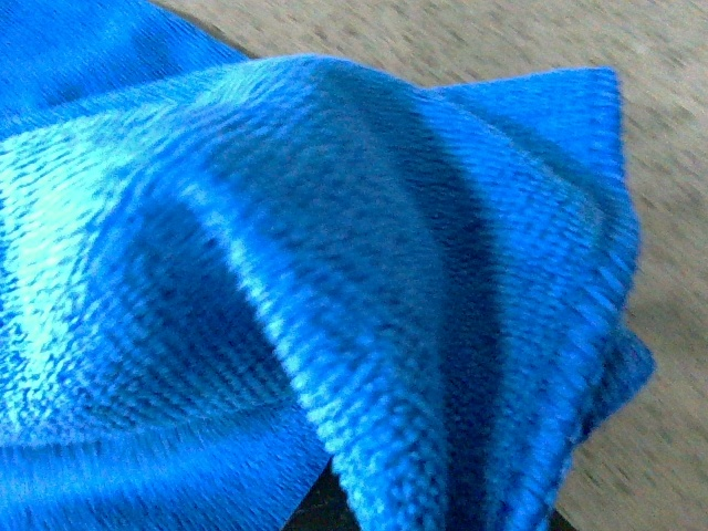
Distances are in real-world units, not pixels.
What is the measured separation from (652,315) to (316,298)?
95mm

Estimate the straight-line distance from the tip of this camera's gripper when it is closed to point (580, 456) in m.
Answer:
0.056

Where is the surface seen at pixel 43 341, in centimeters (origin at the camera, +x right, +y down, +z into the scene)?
(-5.0, 1.1, 7.0)

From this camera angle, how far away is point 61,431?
7.4 cm

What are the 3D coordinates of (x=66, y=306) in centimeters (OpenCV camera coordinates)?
(-4.6, 0.6, 6.9)

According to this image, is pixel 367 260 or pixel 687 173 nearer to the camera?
pixel 367 260

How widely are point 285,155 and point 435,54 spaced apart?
0.282 feet

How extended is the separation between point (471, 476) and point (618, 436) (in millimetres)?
69

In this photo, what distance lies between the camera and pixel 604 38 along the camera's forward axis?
130mm

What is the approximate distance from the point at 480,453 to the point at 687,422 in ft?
0.239

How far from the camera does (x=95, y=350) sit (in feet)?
0.228

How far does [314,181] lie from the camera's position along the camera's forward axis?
3.06 inches

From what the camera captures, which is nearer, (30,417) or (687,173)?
(30,417)

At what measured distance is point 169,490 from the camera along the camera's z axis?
0.327ft

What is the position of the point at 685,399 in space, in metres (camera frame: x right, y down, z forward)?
(0.083, 0.032, 0.109)

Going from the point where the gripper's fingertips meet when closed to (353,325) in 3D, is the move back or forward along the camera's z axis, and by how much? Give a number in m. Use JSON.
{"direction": "back", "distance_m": 0.032}

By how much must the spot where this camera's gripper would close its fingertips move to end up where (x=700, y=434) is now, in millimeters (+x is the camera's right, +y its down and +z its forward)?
(77, 17, 6)

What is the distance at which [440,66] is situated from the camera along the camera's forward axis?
0.137m

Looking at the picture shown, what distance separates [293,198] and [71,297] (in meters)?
0.039

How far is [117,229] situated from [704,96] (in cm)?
15.1

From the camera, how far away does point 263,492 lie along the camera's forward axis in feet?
0.325

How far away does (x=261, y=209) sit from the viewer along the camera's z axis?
71 millimetres

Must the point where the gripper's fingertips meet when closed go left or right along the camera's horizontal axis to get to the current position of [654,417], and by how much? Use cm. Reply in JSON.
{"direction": "right", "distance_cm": 6.7}

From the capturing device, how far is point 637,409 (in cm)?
11.0
